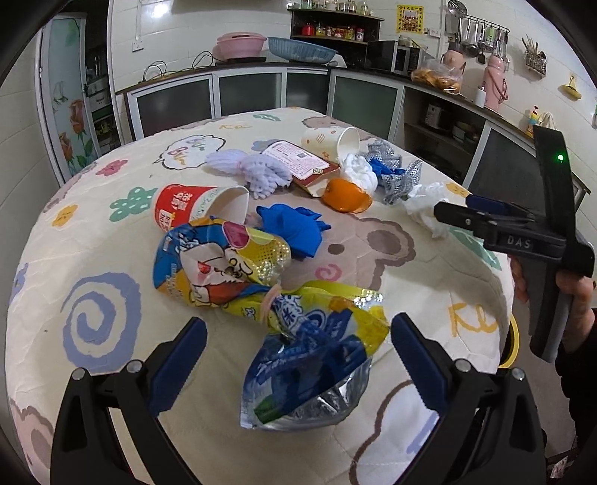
Judging by eye, the tipped red paper cup seen at (187, 205) is 0.186 m from the camera.
Judging by eye, the spot at pixel (294, 285) is 0.191 m from the camera.
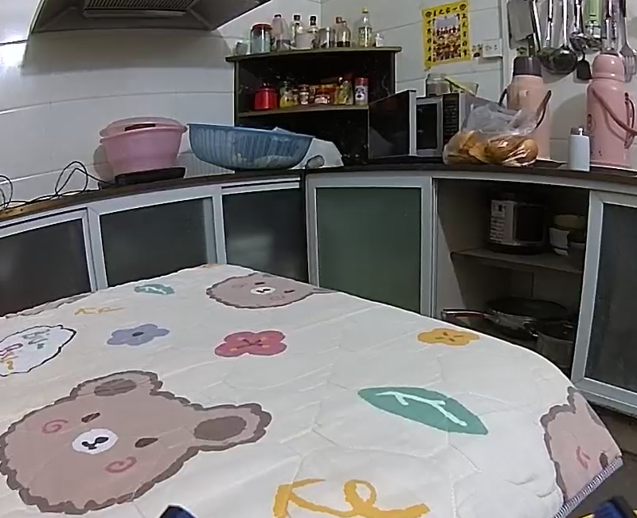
Judging by eye, the table seen at (316, 436) is 0.320 m from the camera.
Judging by eye, the spot at pixel (334, 52) is 2.343 m from the camera.
